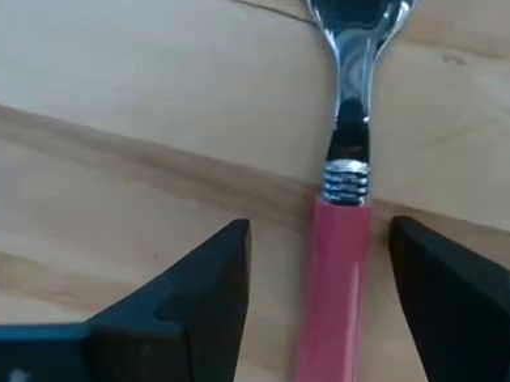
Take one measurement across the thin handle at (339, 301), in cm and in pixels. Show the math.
Physical size ~ 1.5 cm
Opposite edges: (306, 298), (363, 304)
Apparent size = sqrt((363 - 306)**2 + (304 - 298)**2) = 57 px
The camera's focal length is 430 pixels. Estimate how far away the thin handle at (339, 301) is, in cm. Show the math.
Depth = focal length * physical size / apparent size = 430 * 1.5 / 57 = 11.3 cm
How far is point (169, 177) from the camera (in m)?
0.112
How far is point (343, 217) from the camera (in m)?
0.103
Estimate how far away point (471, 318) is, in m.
0.069
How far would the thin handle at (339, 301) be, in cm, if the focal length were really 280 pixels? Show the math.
Depth = focal length * physical size / apparent size = 280 * 1.5 / 57 = 7.4 cm
